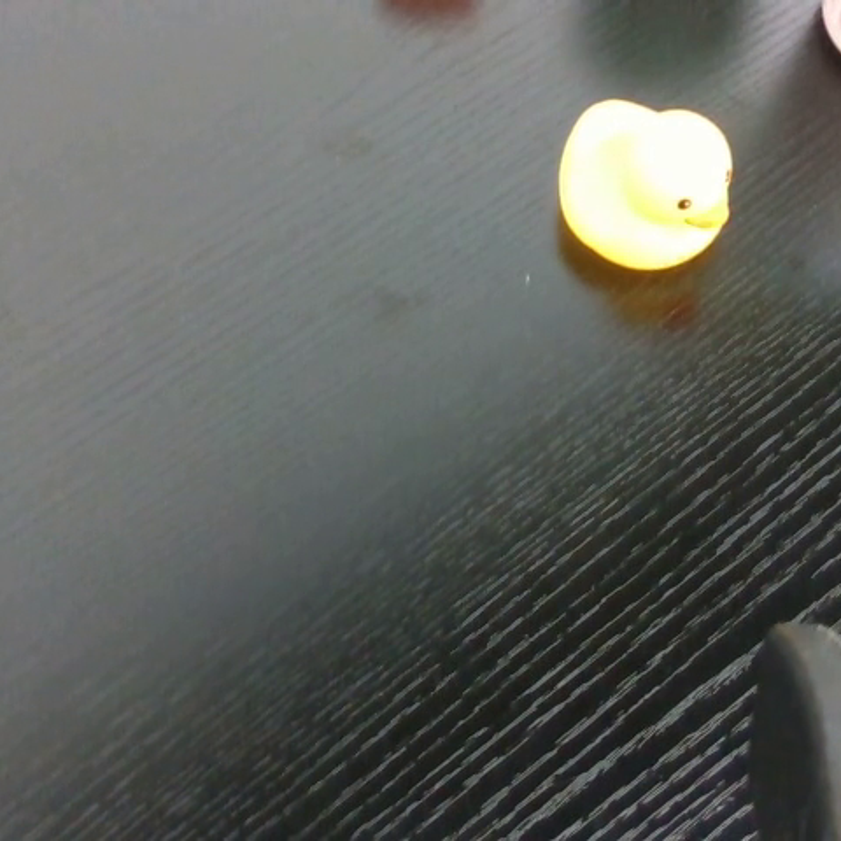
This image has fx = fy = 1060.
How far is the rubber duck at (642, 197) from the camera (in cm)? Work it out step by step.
Physical span ≈ 4.4 cm
Opposite edges: (632, 268), (656, 110)
Apparent span = sqrt((656 - 632)^2 + (268 - 110)^2) = 160 px
Depth = focal length * physical span / apparent span = 1060 * 4.4 / 160 = 29.1 cm
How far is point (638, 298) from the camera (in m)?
0.309
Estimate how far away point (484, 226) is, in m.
0.325
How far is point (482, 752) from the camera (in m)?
0.086
